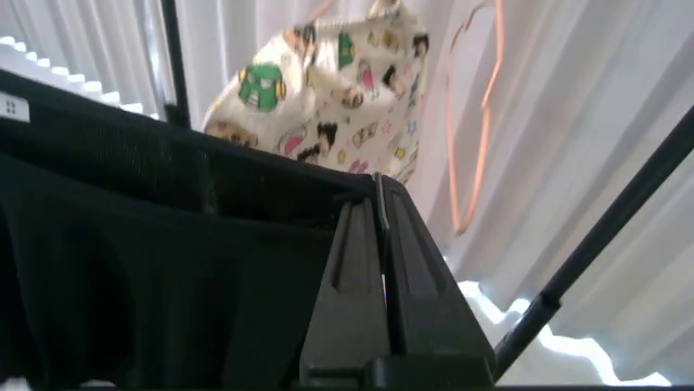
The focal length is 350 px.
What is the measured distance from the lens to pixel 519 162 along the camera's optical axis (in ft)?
3.355

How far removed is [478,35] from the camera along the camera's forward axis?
0.921 m

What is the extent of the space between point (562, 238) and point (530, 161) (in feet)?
0.910

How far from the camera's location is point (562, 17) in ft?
2.578

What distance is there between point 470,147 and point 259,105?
0.928 meters

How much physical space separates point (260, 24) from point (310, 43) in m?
1.031

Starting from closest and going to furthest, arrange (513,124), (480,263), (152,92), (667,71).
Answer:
1. (667,71)
2. (513,124)
3. (480,263)
4. (152,92)

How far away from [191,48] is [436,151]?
3.703ft

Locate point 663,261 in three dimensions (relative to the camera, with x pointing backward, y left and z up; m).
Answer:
(-0.949, -0.880, -0.181)

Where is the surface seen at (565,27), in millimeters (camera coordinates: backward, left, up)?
(-792, -509, 382)

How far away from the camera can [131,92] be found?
191.8 cm

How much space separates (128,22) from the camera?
5.284 feet

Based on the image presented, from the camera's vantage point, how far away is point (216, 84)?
5.095 feet

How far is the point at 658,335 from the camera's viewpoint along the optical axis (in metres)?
1.031

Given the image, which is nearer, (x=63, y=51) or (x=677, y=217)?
(x=677, y=217)

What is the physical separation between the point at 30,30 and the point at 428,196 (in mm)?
2590

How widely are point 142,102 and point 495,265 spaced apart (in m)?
1.908

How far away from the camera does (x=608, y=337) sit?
3.746 feet

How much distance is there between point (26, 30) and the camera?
7.134 ft

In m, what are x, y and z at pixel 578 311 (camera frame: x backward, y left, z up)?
(-1.160, -0.789, -0.387)

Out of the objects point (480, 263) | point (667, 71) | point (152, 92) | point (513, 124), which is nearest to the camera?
point (667, 71)

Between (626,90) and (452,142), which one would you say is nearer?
(626,90)

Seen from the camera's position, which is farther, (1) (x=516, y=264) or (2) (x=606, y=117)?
(1) (x=516, y=264)
